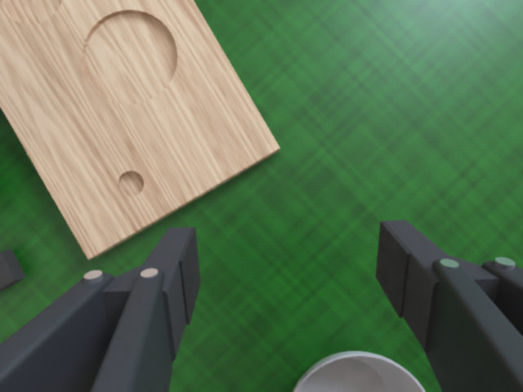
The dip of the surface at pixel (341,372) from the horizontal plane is 0°.
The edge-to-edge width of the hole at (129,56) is 2.0 in.
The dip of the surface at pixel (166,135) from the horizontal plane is 0°.
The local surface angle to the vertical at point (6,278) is 86°.
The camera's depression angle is 89°.
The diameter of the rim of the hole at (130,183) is 0.5 in.
